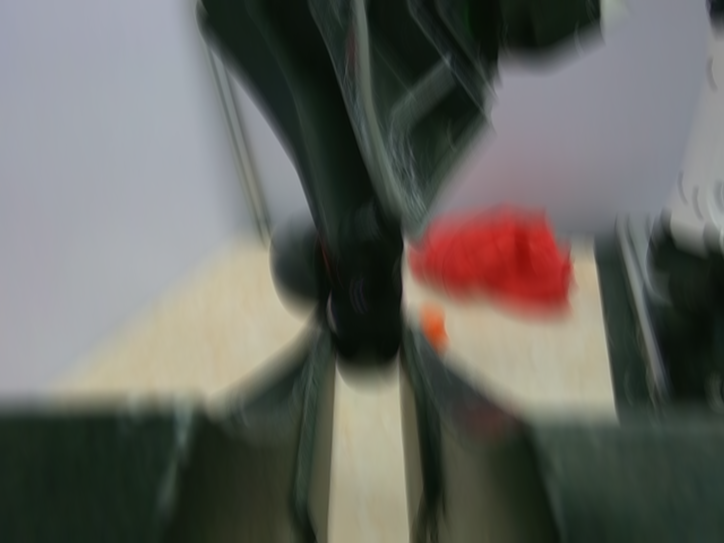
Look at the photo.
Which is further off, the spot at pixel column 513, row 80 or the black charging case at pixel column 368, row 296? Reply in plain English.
Between the spot at pixel column 513, row 80 and the black charging case at pixel column 368, row 296, the one lying at greater depth is the spot at pixel column 513, row 80.
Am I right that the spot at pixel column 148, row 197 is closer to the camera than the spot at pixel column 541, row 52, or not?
No.
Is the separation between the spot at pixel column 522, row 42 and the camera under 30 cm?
Yes.
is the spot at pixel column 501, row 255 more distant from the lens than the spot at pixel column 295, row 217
No.
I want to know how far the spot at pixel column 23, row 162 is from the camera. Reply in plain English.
Looking through the camera, the spot at pixel column 23, row 162 is about 55.9 cm away.
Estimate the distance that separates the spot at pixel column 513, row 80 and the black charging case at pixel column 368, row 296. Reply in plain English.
The vector from the spot at pixel column 513, row 80 to the black charging case at pixel column 368, row 296 has a length of 69.8 cm.
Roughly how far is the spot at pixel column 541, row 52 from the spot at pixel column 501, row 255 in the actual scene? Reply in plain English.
Taking depth into account, the spot at pixel column 541, row 52 and the spot at pixel column 501, row 255 are 39.5 cm apart.
